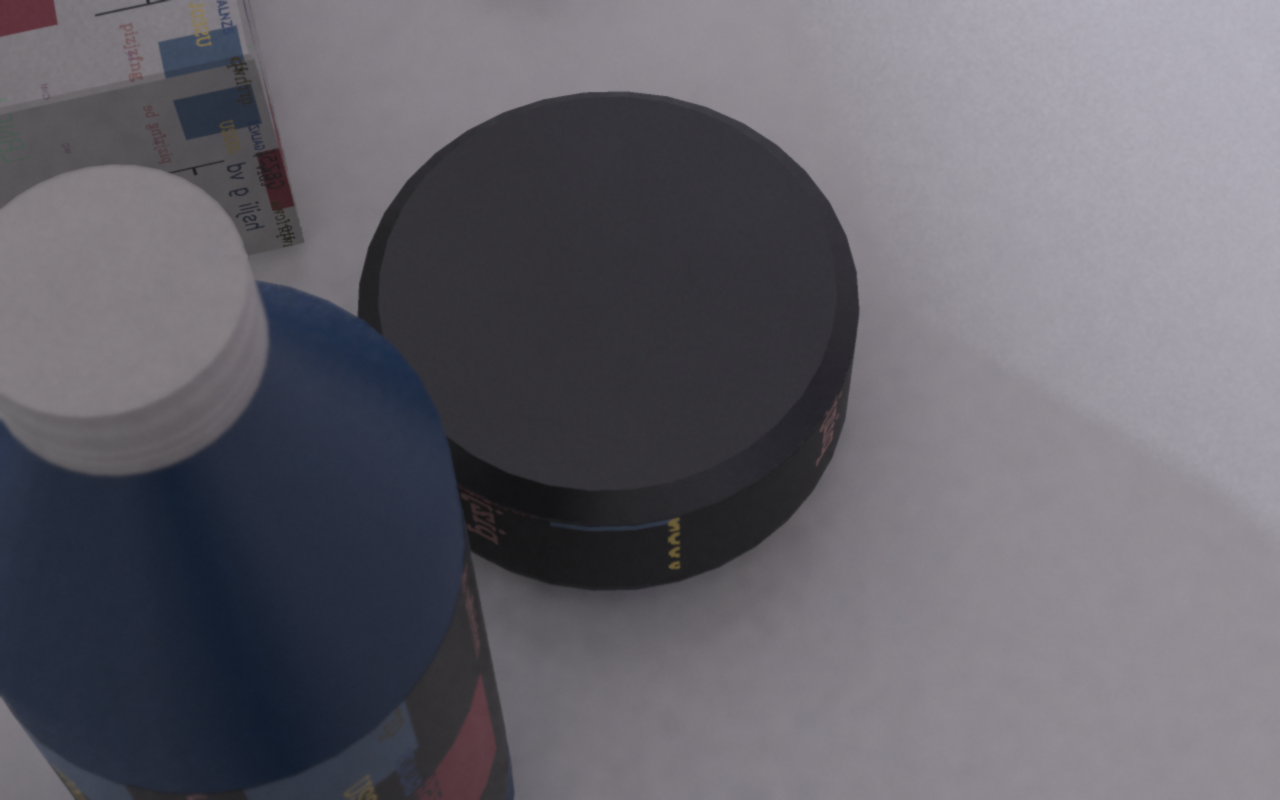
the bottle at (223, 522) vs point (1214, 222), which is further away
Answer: point (1214, 222)
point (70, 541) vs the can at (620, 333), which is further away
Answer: the can at (620, 333)
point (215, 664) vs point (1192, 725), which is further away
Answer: point (1192, 725)
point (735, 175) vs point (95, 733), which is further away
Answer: point (735, 175)
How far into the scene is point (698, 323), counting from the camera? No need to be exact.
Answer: 38 cm
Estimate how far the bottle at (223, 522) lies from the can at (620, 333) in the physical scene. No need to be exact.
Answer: 14 cm
